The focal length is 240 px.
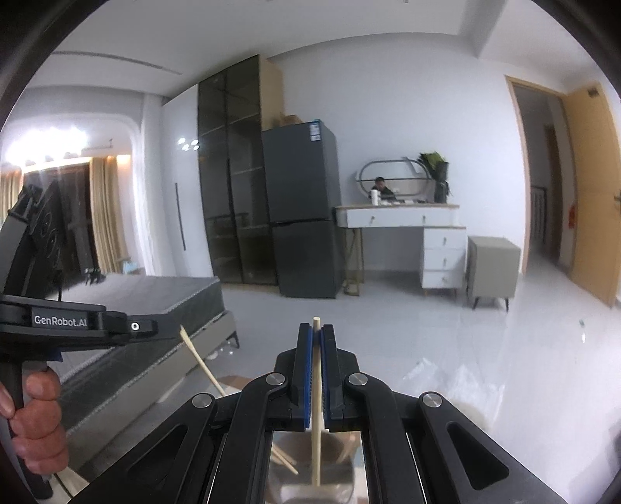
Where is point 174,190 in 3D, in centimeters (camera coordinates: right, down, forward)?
(-158.1, -88.0, 221.9)

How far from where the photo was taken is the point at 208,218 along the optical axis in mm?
2164

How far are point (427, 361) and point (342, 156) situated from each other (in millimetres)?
1810

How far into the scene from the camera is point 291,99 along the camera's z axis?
6.464 feet

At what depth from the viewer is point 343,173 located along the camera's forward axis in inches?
81.12

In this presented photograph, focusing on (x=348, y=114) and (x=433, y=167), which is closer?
(x=433, y=167)

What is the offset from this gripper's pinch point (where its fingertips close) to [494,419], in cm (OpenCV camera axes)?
(67.8, 53.9, 45.6)

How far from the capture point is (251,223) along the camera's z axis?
2.026 m

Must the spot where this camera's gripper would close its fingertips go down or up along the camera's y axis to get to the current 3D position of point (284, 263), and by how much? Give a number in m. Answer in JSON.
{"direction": "up", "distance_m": 0.084}

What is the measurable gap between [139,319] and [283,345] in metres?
1.304

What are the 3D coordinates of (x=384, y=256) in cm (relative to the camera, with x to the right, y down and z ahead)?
(65.0, -12.3, 223.3)

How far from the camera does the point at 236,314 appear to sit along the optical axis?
69.77 inches

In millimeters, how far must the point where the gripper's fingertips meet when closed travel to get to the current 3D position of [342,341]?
1286

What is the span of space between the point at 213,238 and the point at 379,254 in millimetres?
1630

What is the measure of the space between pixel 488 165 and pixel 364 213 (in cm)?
130.9

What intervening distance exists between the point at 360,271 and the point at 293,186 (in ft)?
3.261

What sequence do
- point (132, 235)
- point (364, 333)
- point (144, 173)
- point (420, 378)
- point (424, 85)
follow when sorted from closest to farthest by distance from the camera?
point (420, 378) → point (364, 333) → point (424, 85) → point (144, 173) → point (132, 235)

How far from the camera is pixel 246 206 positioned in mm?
1996

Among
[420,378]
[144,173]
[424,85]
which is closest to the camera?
[420,378]

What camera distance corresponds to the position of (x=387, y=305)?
1.712 meters

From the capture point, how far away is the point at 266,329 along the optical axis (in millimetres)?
1538

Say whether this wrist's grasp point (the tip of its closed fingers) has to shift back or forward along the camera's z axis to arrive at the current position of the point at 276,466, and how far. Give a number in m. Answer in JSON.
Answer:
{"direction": "forward", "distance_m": 0.099}

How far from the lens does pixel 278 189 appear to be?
174.4 cm

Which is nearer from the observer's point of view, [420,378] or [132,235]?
[420,378]

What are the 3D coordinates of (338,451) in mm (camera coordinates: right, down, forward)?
(28, 234, 242)

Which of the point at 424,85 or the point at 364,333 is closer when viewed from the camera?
the point at 364,333

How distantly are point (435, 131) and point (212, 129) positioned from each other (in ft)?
6.760
